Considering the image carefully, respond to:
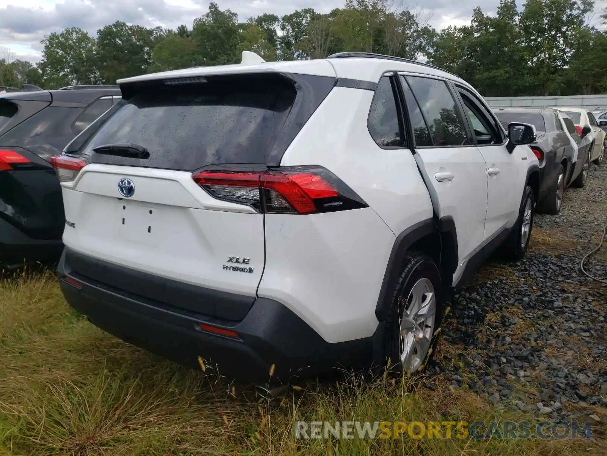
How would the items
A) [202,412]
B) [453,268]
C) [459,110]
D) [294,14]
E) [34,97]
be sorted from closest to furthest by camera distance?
[202,412]
[453,268]
[459,110]
[34,97]
[294,14]

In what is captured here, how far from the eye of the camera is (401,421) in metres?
2.09

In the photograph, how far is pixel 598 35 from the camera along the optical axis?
143 ft

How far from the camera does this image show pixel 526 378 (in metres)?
2.71

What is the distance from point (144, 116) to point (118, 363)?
146 centimetres

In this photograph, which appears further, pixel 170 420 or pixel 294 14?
pixel 294 14

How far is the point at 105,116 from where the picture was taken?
8.82ft

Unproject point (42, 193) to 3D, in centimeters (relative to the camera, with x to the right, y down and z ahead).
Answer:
(-210, -28, 376)

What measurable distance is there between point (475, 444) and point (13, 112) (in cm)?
417

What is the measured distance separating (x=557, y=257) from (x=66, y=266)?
4556 millimetres

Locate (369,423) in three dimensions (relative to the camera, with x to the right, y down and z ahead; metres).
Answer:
(0.29, 0.87, 2.09)

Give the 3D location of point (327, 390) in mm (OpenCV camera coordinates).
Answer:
(126, 844, 2443)

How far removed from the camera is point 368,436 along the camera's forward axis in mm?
2033

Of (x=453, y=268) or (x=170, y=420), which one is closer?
(x=170, y=420)

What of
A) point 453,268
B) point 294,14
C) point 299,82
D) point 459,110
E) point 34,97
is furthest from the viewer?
point 294,14

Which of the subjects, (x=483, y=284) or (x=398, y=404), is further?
(x=483, y=284)

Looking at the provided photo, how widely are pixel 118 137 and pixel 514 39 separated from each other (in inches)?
2034

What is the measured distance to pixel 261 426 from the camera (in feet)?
6.84

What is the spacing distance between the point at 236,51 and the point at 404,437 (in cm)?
6035

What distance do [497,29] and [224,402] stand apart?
2050 inches

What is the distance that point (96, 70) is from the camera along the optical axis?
77.1 m

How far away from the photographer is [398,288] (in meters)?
2.27

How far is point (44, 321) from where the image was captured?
338 centimetres
